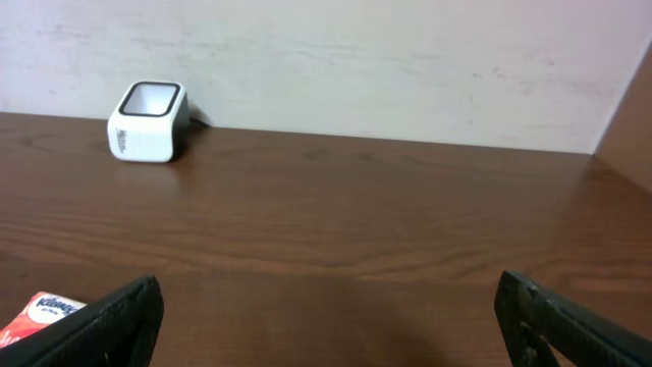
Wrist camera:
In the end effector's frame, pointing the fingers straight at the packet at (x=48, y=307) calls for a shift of 19.7cm to the left and 10.7cm down.
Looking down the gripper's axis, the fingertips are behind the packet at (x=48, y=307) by 10.2cm.
